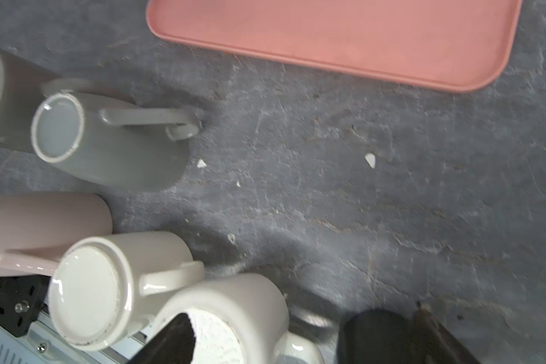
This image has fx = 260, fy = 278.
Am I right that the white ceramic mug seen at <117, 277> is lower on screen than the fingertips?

No.

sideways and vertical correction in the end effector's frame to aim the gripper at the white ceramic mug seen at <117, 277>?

Left: 138 millimeters / down: 65 millimeters.

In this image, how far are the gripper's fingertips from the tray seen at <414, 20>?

271 millimeters.

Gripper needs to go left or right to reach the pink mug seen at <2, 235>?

Left.

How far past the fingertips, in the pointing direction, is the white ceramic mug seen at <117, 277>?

86 millimeters.

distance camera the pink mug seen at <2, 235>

218 millimeters.

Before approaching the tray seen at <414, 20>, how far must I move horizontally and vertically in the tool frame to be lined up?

Right: 113 millimeters / up: 102 millimeters.

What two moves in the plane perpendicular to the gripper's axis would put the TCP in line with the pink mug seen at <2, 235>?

Left: 247 millimeters / down: 50 millimeters.

